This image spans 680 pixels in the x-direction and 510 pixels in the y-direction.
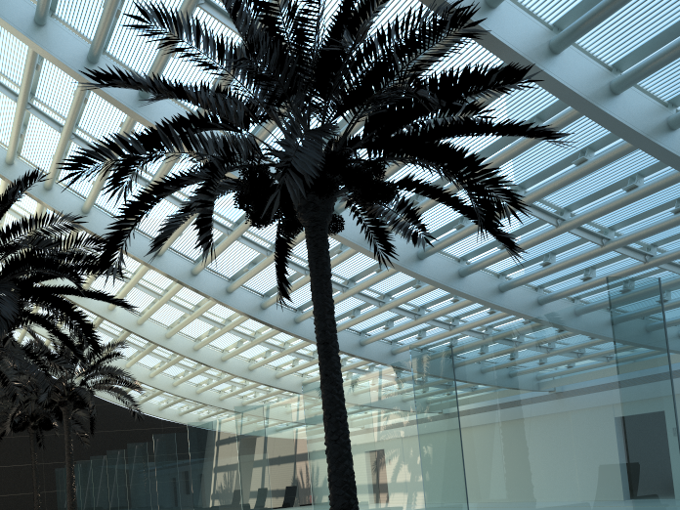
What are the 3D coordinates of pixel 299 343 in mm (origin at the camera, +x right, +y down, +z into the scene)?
(-1129, 2450, 23644)

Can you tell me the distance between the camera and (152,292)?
23.6m

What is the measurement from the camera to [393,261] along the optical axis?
16.2 metres

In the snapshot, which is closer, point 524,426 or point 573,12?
point 524,426

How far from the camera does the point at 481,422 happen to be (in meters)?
8.45

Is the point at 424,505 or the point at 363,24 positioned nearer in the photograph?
the point at 363,24

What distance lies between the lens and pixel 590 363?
281 inches

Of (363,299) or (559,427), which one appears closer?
(559,427)

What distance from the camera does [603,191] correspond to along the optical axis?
44.8 ft

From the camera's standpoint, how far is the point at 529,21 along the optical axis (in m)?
10.6

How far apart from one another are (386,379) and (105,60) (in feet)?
25.9

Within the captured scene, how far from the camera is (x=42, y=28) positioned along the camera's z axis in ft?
47.4

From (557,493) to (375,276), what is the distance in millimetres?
10738

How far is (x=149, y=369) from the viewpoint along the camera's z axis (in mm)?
32063

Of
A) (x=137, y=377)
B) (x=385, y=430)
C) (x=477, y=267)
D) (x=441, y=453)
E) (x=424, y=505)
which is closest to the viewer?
(x=441, y=453)

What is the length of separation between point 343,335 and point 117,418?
18890 mm

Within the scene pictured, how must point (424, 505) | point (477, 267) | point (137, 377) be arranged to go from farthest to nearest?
point (137, 377) > point (477, 267) > point (424, 505)

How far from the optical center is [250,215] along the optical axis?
946cm

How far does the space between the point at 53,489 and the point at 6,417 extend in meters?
5.14

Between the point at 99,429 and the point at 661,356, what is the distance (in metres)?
33.9

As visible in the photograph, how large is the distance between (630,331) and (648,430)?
73 cm

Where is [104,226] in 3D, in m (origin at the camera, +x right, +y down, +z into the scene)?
(-5.53, -0.65, 20.25)

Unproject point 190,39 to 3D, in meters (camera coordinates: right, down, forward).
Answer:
(-1.41, -1.97, 8.41)
